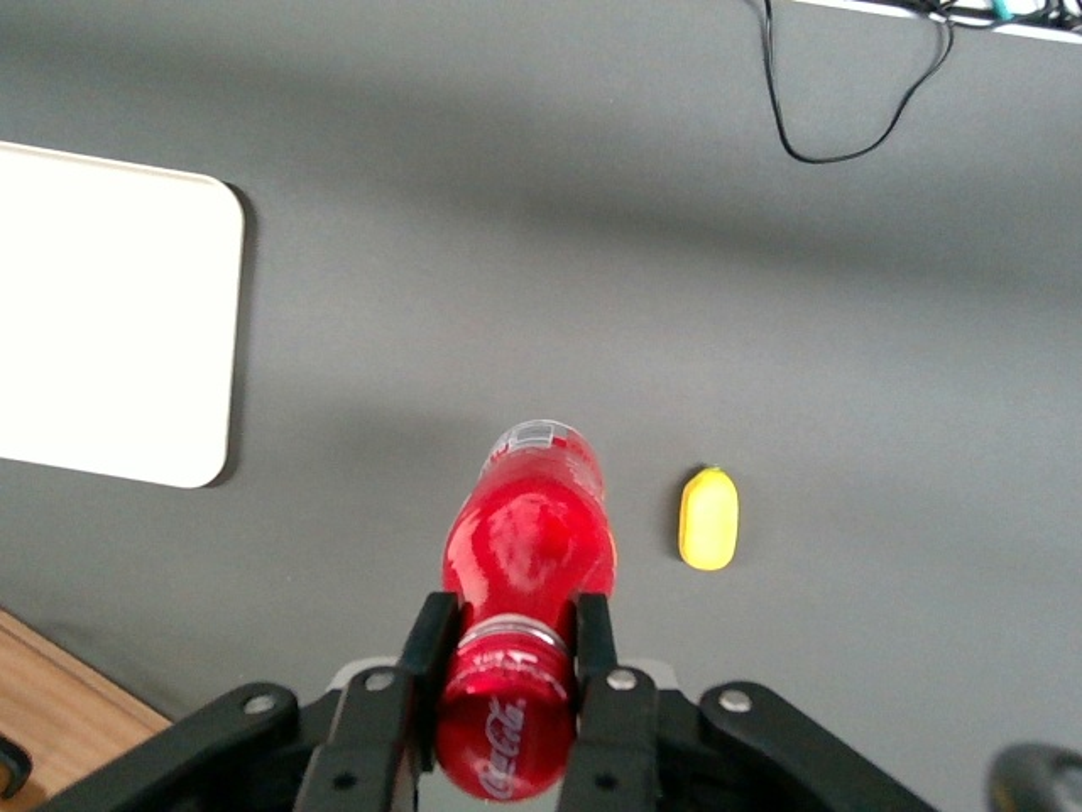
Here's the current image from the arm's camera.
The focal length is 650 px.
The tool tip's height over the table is 41 centimetres.
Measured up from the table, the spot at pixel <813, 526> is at 0 centimetres.
